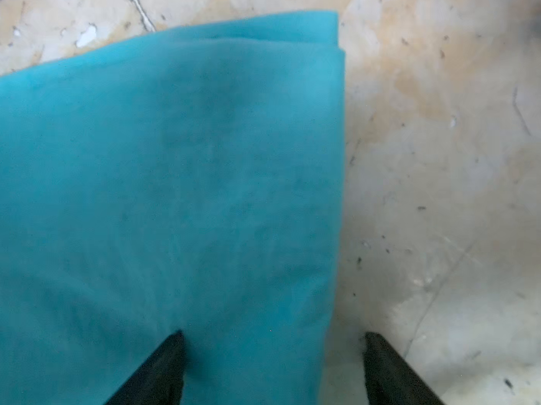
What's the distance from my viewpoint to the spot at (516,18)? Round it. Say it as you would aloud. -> Eight centimetres
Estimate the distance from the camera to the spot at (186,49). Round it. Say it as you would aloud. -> Ten centimetres
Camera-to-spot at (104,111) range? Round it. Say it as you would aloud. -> Ten centimetres
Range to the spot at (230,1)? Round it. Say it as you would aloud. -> Ten centimetres
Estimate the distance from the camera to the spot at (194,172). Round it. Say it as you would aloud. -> Ten centimetres
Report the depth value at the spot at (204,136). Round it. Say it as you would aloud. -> Ten centimetres
